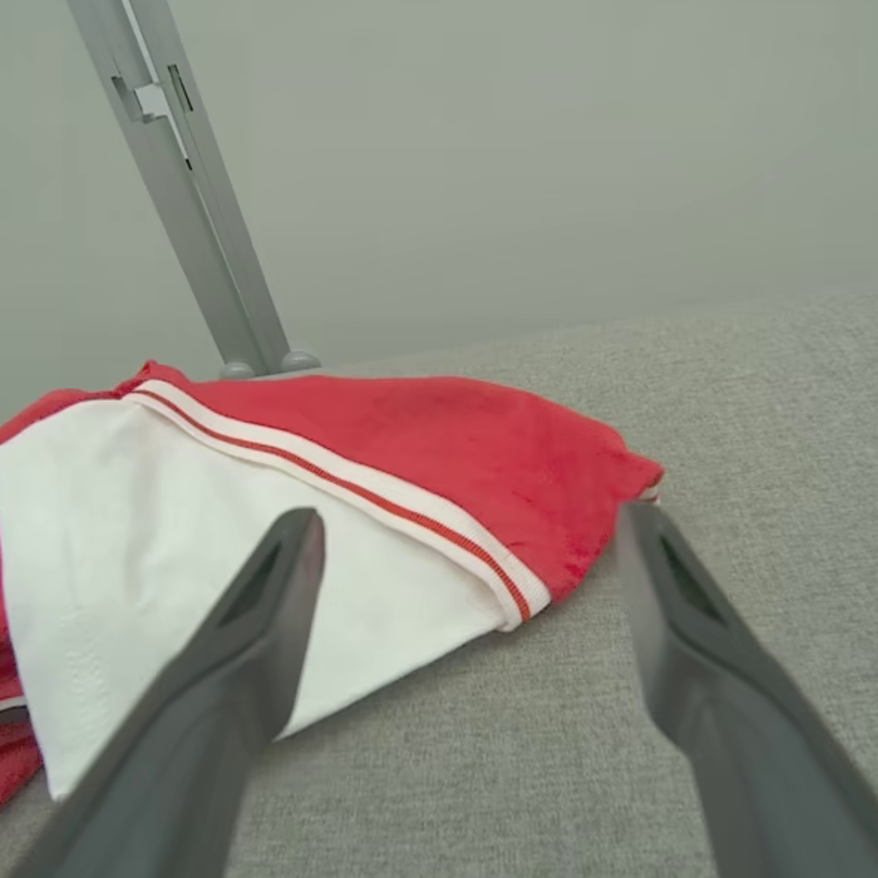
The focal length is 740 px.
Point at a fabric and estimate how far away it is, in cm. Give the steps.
Pixel: (465, 484)
Edges: (7, 607), (618, 439)
Apparent size = sqrt((618 - 7)^2 + (607 - 439)^2) = 634 px
True size: about 18.5 cm
Depth = focal length * true size / apparent size = 740 * 18.5 / 634 = 21.6 cm
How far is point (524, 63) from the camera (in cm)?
56.6
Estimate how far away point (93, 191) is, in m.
0.645
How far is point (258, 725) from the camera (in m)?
0.083
